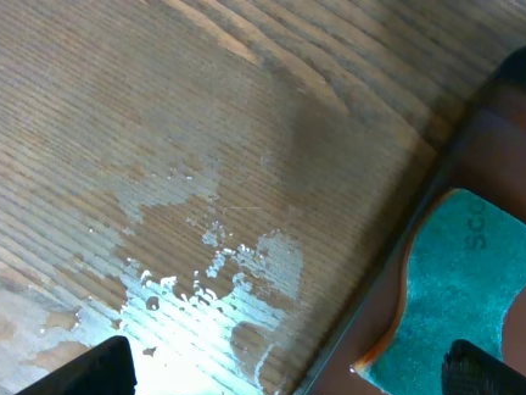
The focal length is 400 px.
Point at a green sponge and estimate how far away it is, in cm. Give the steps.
Pixel: (479, 255)
Opposite edges: (405, 276), (501, 337)
Size in the image = √((501 − 405)² + (337 − 276)²) = 114 px
Actual size ≈ 6.1 cm
Distance = focal length × actual size / size in the image = 400 × 6.1 / 114 = 21.4 cm
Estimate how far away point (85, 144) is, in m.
0.234
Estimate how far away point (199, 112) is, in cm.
23.5
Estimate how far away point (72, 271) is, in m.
0.237
